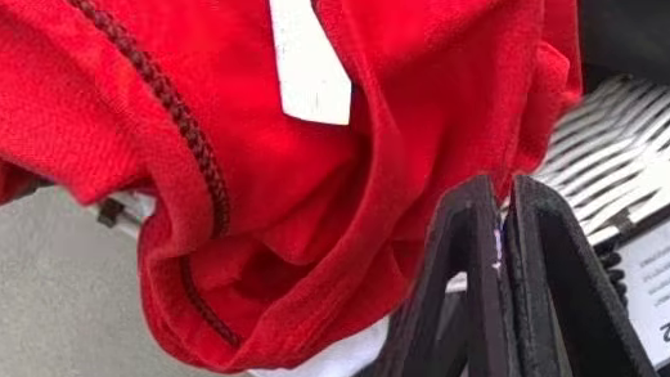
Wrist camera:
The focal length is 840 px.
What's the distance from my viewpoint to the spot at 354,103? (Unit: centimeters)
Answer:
18.3 centimeters or so.
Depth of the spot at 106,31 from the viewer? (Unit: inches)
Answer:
6.5 inches, roughly.
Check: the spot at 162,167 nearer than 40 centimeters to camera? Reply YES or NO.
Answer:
YES
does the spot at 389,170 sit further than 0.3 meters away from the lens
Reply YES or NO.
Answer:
NO
